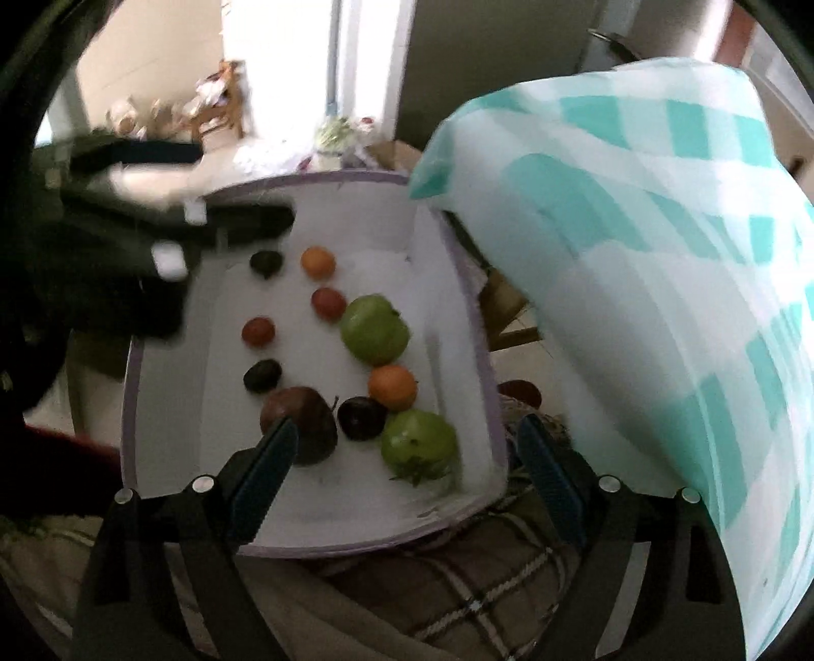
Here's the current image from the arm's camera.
For the blurred teal-and-white checked cloth seen at x=635, y=280 to get to the dark plum, it must be dragged across the image to the left.
The position of the dark plum seen at x=362, y=418, relative to the big green fruit seen at x=374, y=329 in the camera's left/right, up/down and forward/back directions, is 0.4 inches left, 2.9 inches down and 0.5 inches back.
Compared with the dark plum, the blurred teal-and-white checked cloth seen at x=635, y=280 is, in distance from the camera, closer.
The way the dark plum must go, vertically in the frame, to land at the blurred teal-and-white checked cloth seen at x=635, y=280 is up.
